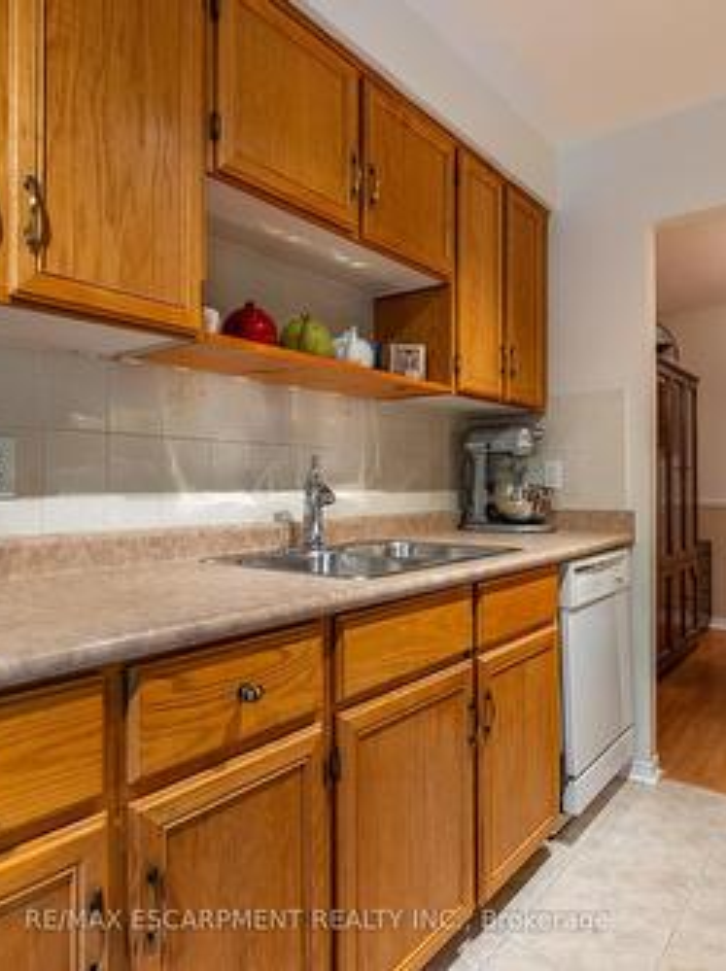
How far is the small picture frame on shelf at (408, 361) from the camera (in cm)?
202.5
